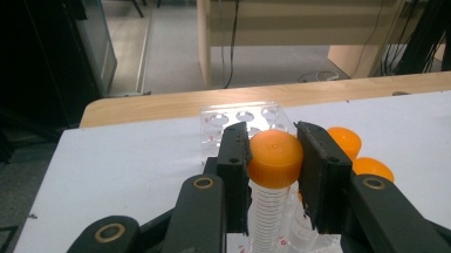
### Would turning the camera to the right make the orange-capped tube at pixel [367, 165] drift toward the edge of the frame?
No.

### If the orange cap at pixel [274, 168] and the orange-capped tube traded places in a tray, with the orange-capped tube moving to where the orange cap at pixel [274, 168] is, which way in the image would the orange-capped tube move, left or right?
Left.

